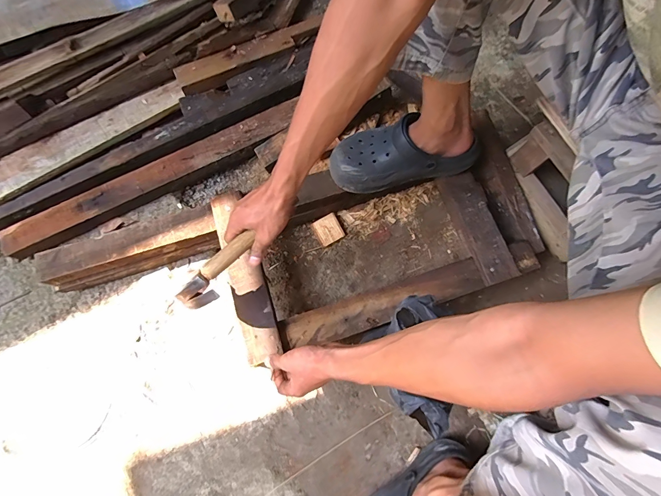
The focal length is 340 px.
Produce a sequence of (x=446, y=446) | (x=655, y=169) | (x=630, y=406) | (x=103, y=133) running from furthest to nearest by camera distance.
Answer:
(x=103, y=133) → (x=446, y=446) → (x=655, y=169) → (x=630, y=406)

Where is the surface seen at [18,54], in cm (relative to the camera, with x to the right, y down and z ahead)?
(-71.4, -44.4, 78.1)

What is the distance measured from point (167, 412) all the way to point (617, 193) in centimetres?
77.1

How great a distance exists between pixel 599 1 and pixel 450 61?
16.0cm

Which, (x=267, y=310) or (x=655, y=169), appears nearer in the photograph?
(x=655, y=169)

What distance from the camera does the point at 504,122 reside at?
0.81 metres

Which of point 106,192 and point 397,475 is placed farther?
point 106,192

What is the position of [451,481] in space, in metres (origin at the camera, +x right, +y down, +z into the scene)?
(0.170, 0.327, 0.478)

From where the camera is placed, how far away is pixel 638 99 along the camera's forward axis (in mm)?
365

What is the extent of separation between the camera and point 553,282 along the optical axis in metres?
0.71

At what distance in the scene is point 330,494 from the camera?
60.3cm

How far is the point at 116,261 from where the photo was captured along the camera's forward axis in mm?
647

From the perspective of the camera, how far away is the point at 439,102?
20.52 inches

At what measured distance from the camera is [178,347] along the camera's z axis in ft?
2.20

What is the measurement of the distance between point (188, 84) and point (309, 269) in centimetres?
50.6

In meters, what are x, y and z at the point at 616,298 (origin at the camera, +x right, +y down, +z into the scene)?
(0.182, 0.032, 0.217)

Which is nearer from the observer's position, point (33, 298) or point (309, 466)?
point (309, 466)

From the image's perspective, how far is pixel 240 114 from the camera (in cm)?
75.9

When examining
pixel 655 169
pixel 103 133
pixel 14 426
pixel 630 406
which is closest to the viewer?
pixel 630 406

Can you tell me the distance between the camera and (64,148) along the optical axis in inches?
30.05

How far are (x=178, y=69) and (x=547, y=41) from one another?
74.0 centimetres

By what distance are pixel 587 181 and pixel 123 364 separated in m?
0.81

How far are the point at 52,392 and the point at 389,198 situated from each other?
0.77 metres
